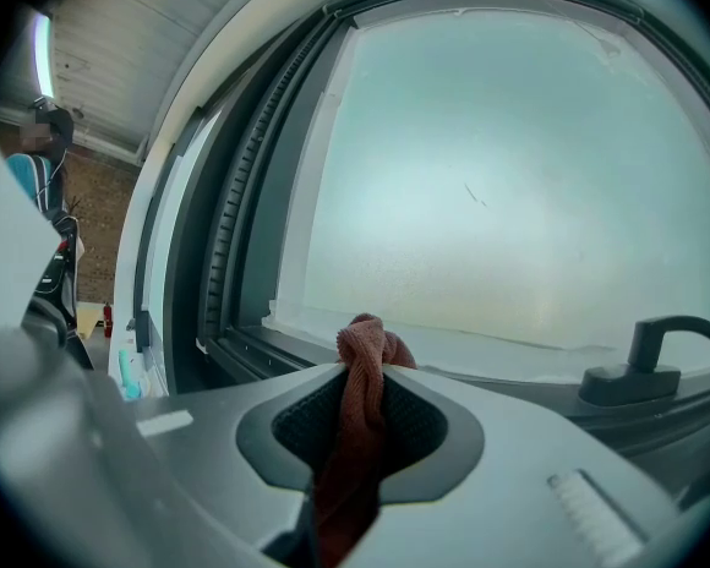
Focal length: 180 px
1. i need the depth for the cloth near column 364, row 391
Measure in meters. Answer in JSON.
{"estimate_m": 0.088}
2. How far is the cloth near column 364, row 391 located from the spot at pixel column 495, row 207 (meters)? Answer in JSON.
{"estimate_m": 0.172}
3. How far away does the spot at pixel column 452, row 219 sit from the point where this was shot (meters)? Answer in JSON.
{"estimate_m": 0.145}
4. Seen from the camera, which is farther off, the spot at pixel column 416, row 107 or the spot at pixel column 495, row 207? Answer in JSON.
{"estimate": "spot at pixel column 416, row 107"}
5. Along the viewing direction, how far away is the spot at pixel column 459, row 280 (meters)? Answer in JSON.
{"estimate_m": 0.139}
